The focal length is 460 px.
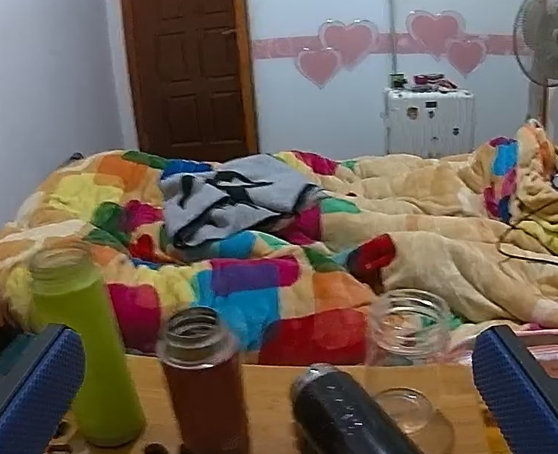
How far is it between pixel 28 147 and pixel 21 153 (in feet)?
0.195

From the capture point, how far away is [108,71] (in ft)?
9.198

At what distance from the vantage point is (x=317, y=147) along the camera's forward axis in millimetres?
2361

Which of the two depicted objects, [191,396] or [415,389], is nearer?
[191,396]

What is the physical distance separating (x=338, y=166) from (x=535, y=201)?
0.630 m

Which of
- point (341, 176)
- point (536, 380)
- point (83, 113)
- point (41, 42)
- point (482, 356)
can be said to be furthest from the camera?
point (83, 113)

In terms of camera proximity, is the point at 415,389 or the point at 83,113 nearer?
the point at 415,389

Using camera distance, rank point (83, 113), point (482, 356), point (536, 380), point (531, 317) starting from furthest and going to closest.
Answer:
point (83, 113) > point (531, 317) > point (482, 356) > point (536, 380)

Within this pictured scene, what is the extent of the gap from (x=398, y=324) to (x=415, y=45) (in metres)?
2.057

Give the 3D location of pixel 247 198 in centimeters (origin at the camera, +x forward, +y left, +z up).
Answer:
(96.8, 6.5, 5.9)

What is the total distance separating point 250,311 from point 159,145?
2624 mm

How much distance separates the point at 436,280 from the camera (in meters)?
0.695

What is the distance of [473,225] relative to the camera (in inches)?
34.16

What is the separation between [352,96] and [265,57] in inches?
18.96

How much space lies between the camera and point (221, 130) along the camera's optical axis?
2.980 metres

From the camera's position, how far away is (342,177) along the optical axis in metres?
1.268

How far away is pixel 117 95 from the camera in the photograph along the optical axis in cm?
294.3

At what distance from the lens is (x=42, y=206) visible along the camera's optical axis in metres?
1.062

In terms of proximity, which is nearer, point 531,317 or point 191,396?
point 191,396

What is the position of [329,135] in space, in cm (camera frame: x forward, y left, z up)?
(232.5, -25.8, 46.6)

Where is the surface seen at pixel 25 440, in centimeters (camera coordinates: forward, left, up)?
(7.9, 5.3, -4.5)

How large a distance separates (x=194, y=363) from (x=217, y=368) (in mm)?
16

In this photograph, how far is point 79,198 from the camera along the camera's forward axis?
3.706 feet
